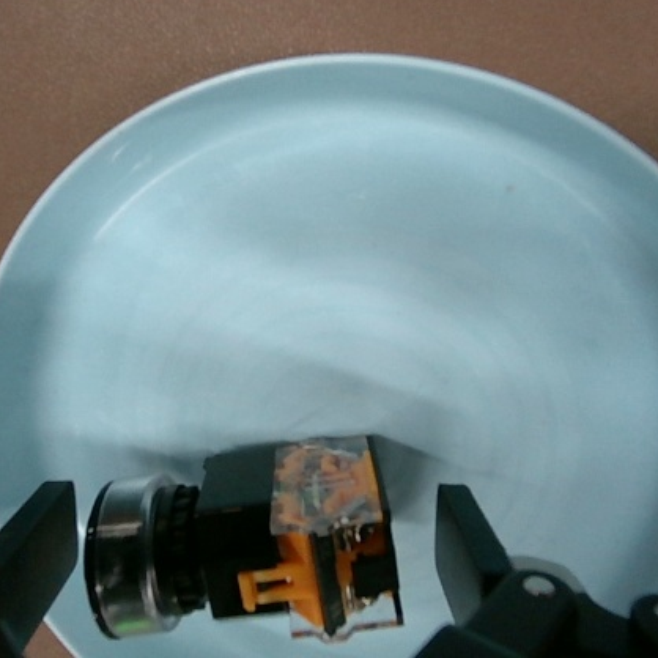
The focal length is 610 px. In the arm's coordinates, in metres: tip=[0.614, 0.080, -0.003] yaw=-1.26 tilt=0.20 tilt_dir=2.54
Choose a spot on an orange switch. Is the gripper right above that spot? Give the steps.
Orange switch: pixel (293, 539)
Where the gripper would land: (256, 517)
Offset right in the picture ≈ 0.016 m
Offset up in the picture ≈ 0.018 m, ignoring height (the point only appears below the landing spot because of the viewpoint)
Picture right, in the arm's axes = (cos(yaw), sin(yaw)) = (cos(-1.26), sin(-1.26)) = (0.306, -0.952)
Picture up, in the arm's axes = (-sin(yaw), cos(yaw)) = (0.952, 0.306)
Move = offset right × picture right + offset up × picture up = 0.016 × (0.306, -0.952) + 0.018 × (0.952, 0.306) = (0.022, -0.010) m
Goal = tip + move = (0.614, 0.080) + (0.022, -0.010) = (0.636, 0.070) m
Length of the move = √(0.022² + (-0.010)²) = 0.024 m
Lined up (within 0.02 m)? 0.024 ≥ 0.02, so no
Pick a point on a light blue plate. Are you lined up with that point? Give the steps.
Light blue plate: pixel (370, 218)
Where the gripper would land: (256, 517)
Offset right in the picture ≈ 0.030 m
Offset up in the picture ≈ 0.081 m
Picture right, in the arm's axes = (cos(yaw), sin(yaw)) = (cos(-1.26), sin(-1.26)) = (0.306, -0.952)
Picture up, in the arm's axes = (-sin(yaw), cos(yaw)) = (0.952, 0.306)
Move = offset right × picture right + offset up × picture up = 0.030 × (0.306, -0.952) + 0.081 × (0.952, 0.306) = (0.086, -0.004) m
Goal = tip + move = (0.614, 0.080) + (0.086, -0.004) = (0.700, 0.076) m
Length of the move = √(0.086² + (-0.004)²) = 0.086 m
Lined up (within 0.02 m)? 0.086 ≥ 0.02, so no
